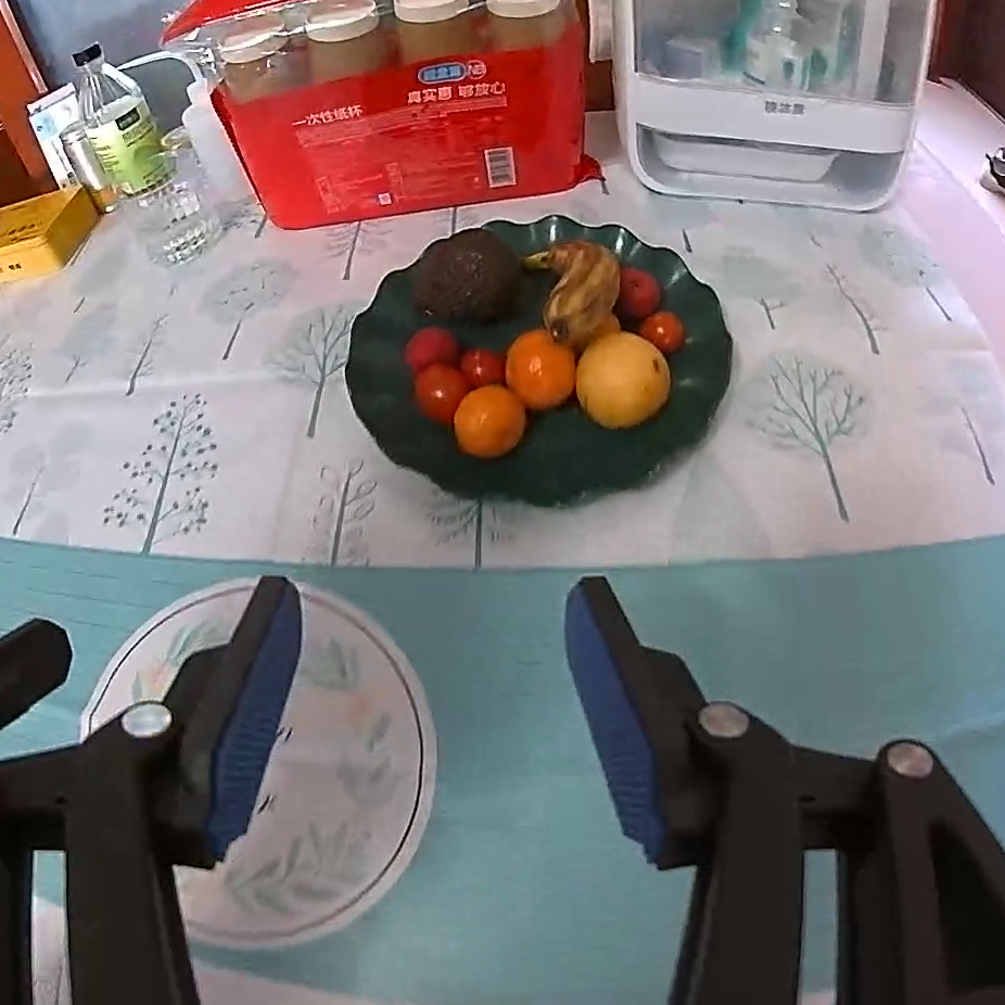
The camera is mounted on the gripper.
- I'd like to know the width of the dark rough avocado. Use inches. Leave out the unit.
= 3.0
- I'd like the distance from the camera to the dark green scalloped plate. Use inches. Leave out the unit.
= 13.5
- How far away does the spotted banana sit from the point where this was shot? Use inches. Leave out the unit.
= 13.7
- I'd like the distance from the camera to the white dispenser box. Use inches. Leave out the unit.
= 15.6
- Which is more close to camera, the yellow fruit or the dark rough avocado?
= yellow fruit
